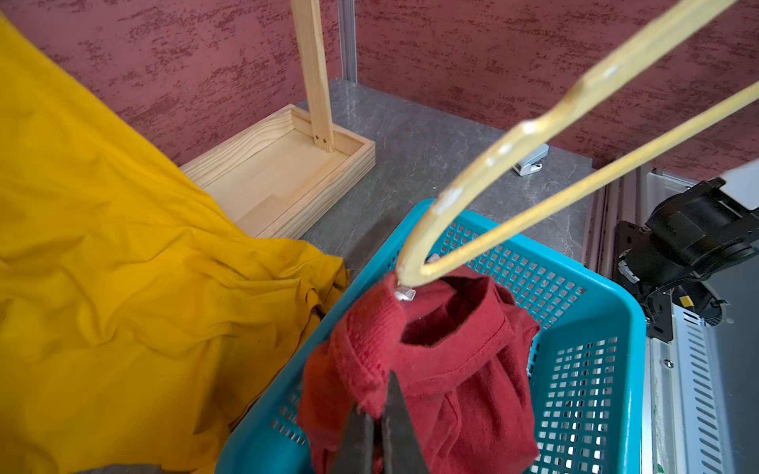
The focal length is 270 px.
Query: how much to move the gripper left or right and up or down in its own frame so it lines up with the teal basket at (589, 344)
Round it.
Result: right: 24 cm; down: 15 cm
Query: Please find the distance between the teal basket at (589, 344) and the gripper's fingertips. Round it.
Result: 32 cm
